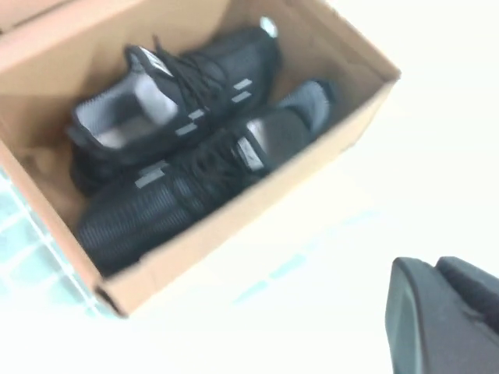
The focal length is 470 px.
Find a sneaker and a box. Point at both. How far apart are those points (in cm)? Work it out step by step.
Sneaker: pixel (170, 101), depth ≈ 40.8 cm
Box: pixel (63, 56), depth ≈ 42.5 cm
Offset across the image ≈ 10.7 cm
Depth offset = 42.5 - 40.8 = 1.7 cm
Total distance = √(offset across the image² + depth offset²) = √(10.7² + 1.7²) = 10.8 cm
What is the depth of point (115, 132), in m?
0.419
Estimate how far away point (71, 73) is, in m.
0.445
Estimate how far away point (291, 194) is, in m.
0.466
